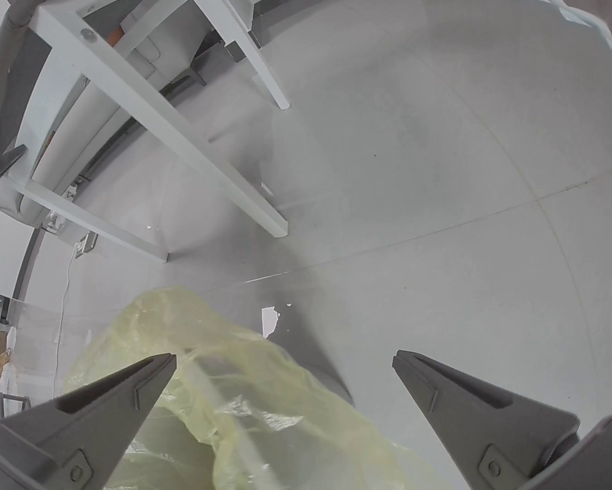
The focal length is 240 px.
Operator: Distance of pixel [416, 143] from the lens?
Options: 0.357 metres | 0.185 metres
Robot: 0.357 metres
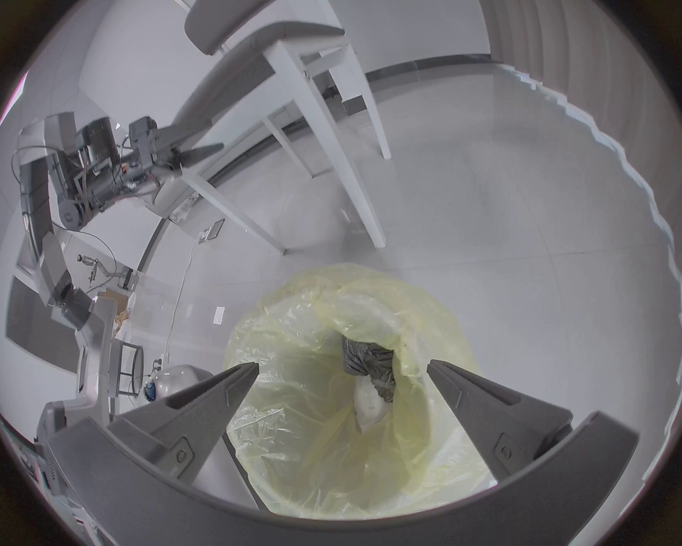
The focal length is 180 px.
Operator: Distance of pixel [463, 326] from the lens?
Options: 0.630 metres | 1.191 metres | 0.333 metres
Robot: 0.333 metres
